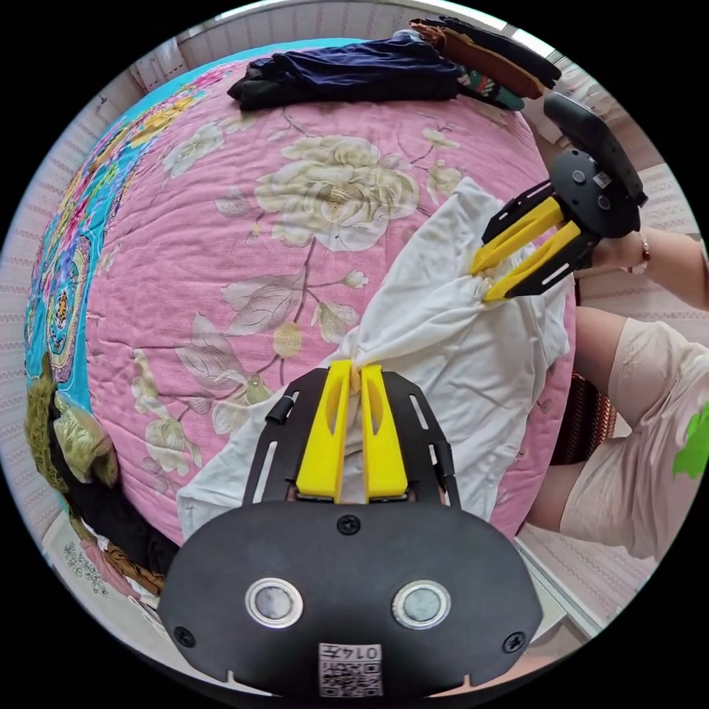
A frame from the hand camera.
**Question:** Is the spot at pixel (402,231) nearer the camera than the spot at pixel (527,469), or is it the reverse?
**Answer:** the spot at pixel (402,231)

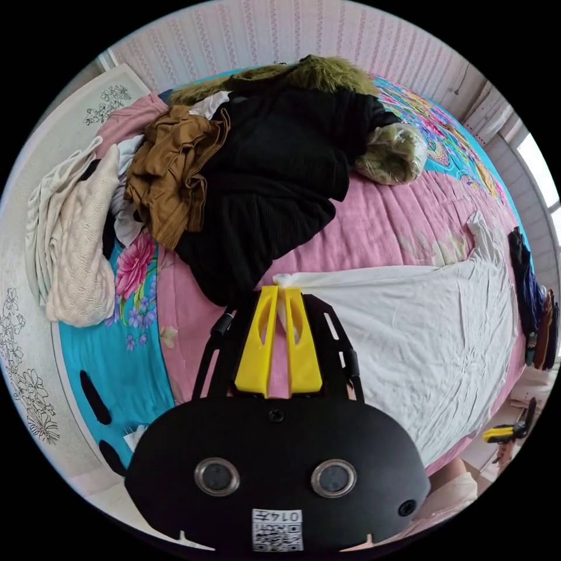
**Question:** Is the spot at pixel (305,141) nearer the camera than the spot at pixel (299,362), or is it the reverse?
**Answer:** the spot at pixel (299,362)

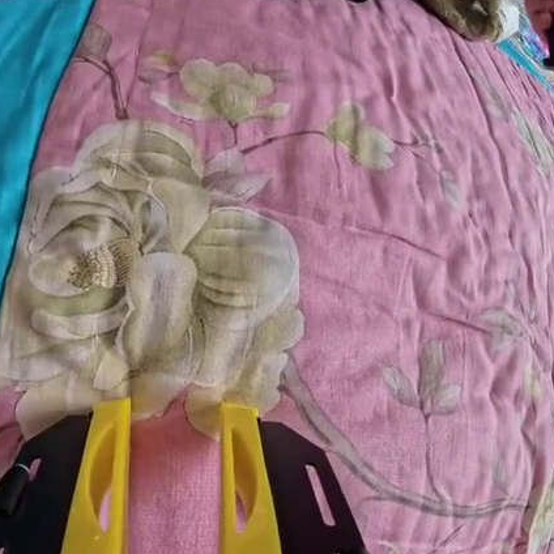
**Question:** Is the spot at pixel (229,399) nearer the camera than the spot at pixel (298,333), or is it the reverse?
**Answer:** the spot at pixel (229,399)

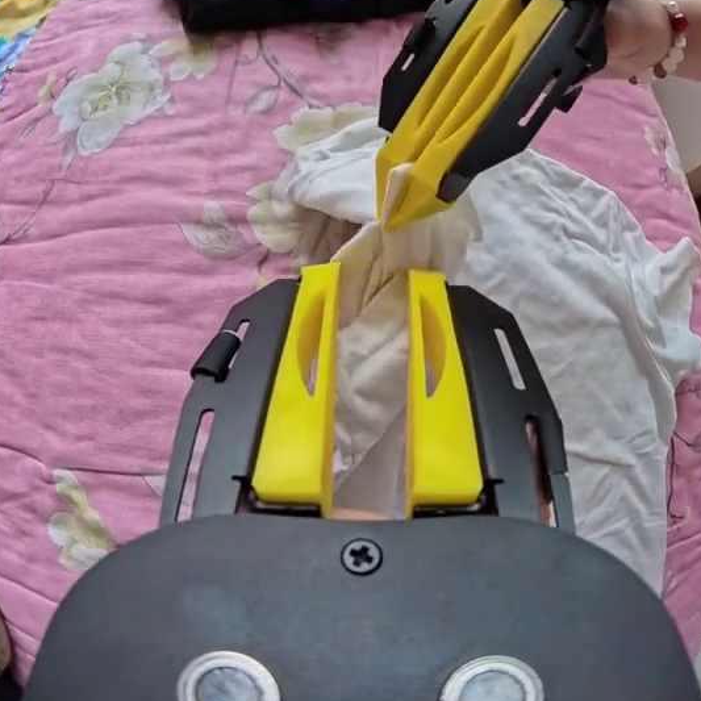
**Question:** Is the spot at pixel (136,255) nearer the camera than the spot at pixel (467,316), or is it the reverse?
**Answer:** the spot at pixel (467,316)

